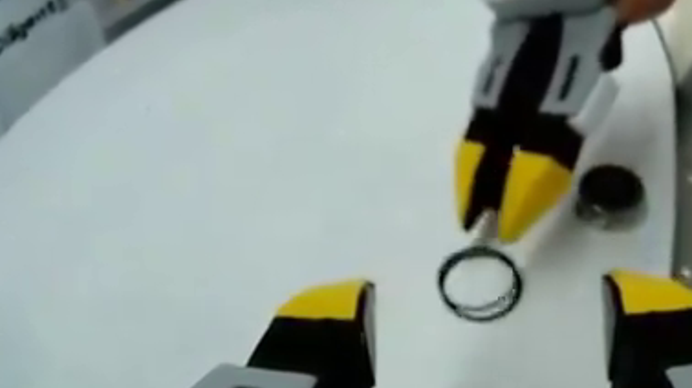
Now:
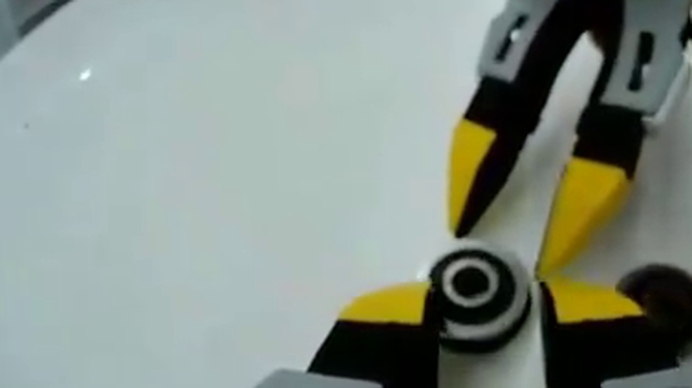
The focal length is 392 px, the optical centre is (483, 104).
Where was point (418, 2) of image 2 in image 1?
[476, 20]
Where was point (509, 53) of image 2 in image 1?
moved
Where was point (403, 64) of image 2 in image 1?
[466, 61]
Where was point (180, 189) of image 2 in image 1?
[311, 135]
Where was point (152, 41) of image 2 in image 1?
[263, 45]
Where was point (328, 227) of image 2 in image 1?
[418, 150]
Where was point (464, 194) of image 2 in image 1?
moved
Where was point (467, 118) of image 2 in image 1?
moved
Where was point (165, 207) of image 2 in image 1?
[300, 145]
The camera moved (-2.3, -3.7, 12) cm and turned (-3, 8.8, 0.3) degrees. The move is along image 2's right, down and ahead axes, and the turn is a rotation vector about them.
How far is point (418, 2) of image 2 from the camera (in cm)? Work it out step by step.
In image 1: (476, 20)
Lens distortion: small
Without the rotation = (476, 20) rotated by (3, -8.8, -0.3) degrees = (414, -3)
Parallax in y = -3 - 2 = -5 px, too small to triangulate
Depth ≈ 35.0 cm
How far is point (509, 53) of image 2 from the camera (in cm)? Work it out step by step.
In image 1: it moved, so can't triangulate
Depth ≈ 16.7 cm
